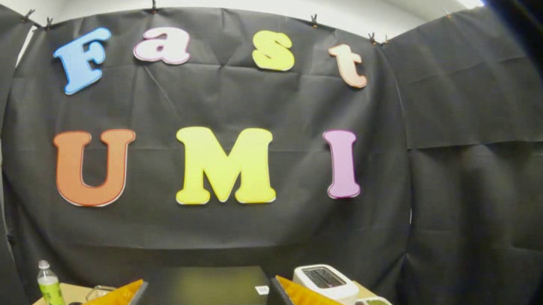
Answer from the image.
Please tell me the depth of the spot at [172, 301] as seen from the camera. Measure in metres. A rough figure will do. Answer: 0.33
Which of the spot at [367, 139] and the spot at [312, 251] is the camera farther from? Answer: spot at [367, 139]
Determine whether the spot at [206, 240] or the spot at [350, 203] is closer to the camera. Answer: spot at [206, 240]
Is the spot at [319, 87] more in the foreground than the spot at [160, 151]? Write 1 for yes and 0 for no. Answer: 0
